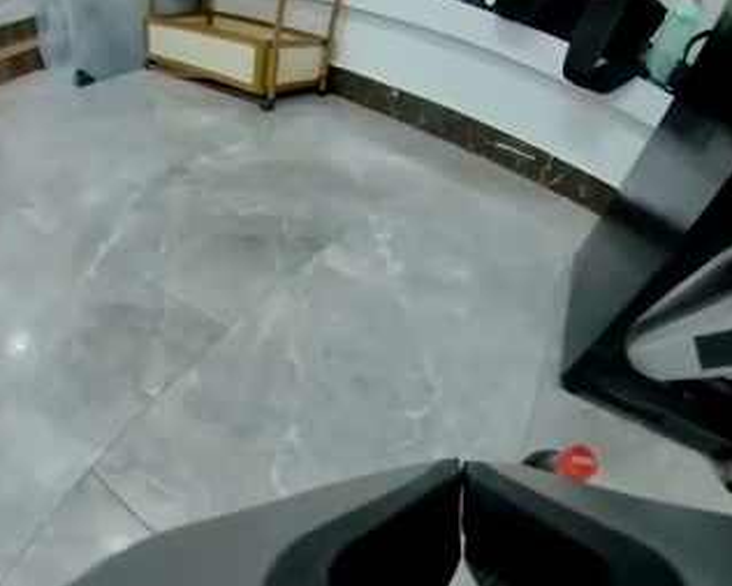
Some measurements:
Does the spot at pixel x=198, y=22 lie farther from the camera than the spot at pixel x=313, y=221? yes
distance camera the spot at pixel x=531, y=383 46.4 centimeters
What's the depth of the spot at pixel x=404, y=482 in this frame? 9.1 centimeters
